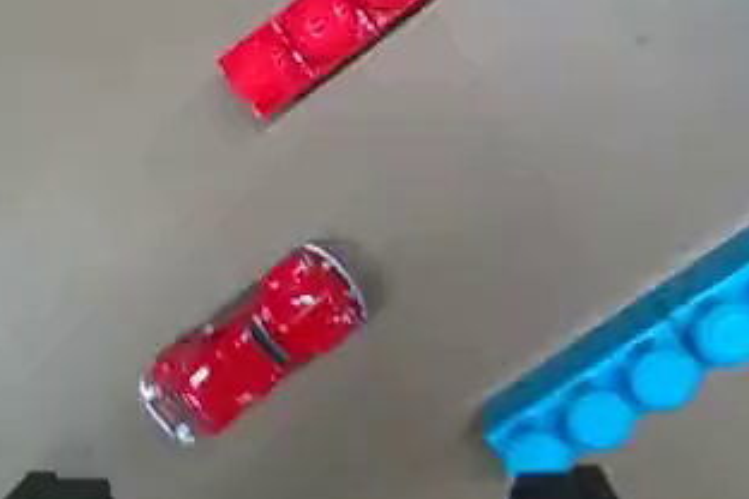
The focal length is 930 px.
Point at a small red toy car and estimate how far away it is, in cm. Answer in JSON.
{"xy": [301, 310], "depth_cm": 40.9}
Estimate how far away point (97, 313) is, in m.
0.45
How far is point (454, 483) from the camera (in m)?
0.45
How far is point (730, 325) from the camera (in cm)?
37.1
